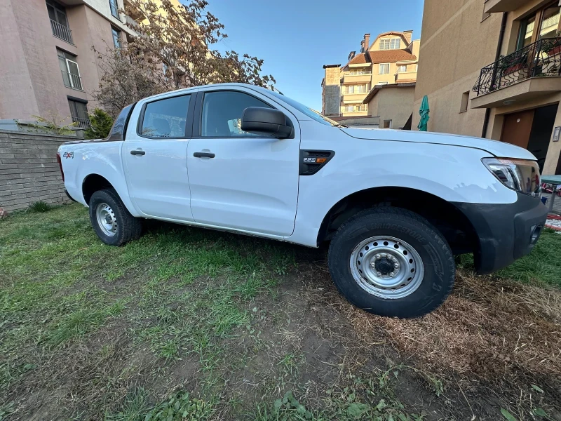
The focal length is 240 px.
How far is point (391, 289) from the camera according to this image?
1.81m

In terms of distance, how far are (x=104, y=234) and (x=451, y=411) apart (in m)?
3.89

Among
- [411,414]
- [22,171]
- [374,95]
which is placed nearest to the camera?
[411,414]

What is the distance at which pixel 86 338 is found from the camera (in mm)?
1656

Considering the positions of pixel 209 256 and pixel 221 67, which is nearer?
pixel 209 256

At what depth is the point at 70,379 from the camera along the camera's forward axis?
1380 mm

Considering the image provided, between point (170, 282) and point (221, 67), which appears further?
point (221, 67)

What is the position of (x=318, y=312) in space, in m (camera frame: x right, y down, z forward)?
(0.29, 0.80, 1.89)

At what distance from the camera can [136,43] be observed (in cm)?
891

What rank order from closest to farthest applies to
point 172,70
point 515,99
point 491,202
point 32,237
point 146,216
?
point 491,202
point 146,216
point 32,237
point 515,99
point 172,70

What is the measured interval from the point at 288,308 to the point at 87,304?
5.55 ft

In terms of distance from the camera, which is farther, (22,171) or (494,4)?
(494,4)

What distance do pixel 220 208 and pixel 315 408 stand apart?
65.6 inches

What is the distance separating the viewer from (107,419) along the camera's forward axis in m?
1.17

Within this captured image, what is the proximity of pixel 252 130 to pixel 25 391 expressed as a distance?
80.5 inches

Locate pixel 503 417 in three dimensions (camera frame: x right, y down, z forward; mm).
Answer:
(1068, 991, 1153)

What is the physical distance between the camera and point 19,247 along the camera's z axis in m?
3.24

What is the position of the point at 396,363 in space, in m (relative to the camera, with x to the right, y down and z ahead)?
(0.69, 0.91, 1.44)

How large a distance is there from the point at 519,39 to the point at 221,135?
11978mm

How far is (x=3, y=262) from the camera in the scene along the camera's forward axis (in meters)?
2.76

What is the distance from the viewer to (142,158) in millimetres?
2627

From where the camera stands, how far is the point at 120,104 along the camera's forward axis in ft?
31.7

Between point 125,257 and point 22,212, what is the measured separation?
178 inches
